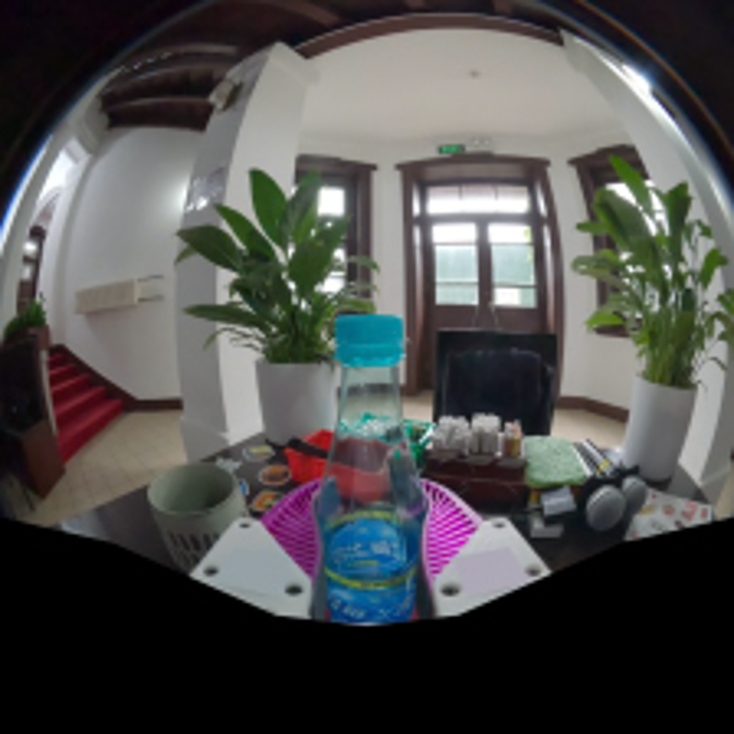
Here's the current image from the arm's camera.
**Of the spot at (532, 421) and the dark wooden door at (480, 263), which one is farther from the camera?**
That would be the dark wooden door at (480, 263).

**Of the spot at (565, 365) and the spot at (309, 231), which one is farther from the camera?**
That would be the spot at (565, 365).

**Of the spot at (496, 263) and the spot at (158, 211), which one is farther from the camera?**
That would be the spot at (496, 263).

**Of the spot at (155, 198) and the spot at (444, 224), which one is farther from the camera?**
That would be the spot at (444, 224).

